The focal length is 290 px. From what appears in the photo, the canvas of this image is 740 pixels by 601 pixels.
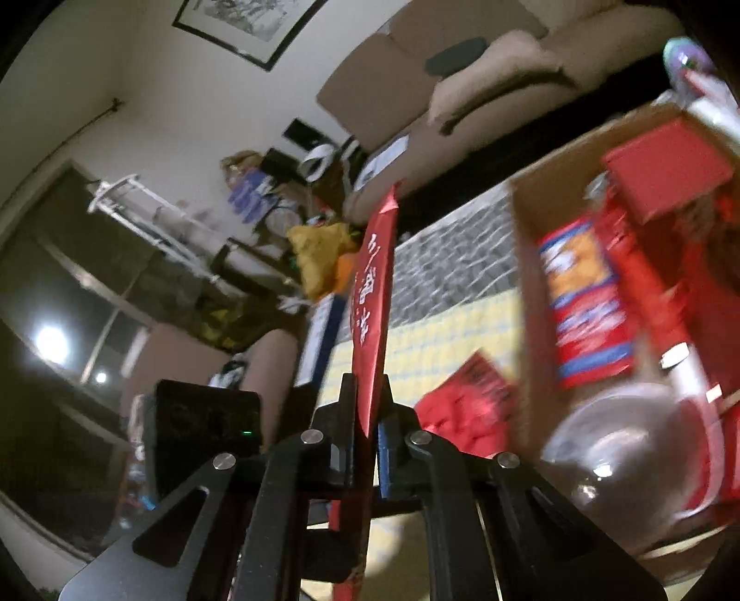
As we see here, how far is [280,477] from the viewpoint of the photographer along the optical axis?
2.48 inches

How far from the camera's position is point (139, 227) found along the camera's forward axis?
958 millimetres

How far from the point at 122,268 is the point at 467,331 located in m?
1.980

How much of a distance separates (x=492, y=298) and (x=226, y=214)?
1.997m

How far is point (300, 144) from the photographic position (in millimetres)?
1607

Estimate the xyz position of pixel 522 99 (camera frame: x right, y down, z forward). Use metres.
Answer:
(0.487, -0.637, 0.593)

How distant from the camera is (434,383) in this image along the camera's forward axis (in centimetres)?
38.5

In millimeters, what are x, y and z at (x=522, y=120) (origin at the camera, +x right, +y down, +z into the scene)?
(503, -587, 649)

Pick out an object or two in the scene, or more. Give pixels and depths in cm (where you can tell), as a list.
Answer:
- thin red strip (375, 287)
- clear bowl (629, 458)
- red carton (666, 171)
- yellow checked tablecloth (440, 333): 42.6 cm

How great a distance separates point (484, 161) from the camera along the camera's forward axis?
33.42 inches

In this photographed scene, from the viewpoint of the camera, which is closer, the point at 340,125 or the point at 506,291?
the point at 506,291

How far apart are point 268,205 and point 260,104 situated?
2.437 feet

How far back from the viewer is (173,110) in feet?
4.492

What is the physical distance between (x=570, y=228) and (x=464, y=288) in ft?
0.733

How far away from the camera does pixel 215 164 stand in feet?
5.732

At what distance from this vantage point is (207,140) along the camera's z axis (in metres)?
1.646

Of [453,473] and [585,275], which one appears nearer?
[453,473]

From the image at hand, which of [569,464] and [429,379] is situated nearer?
[569,464]
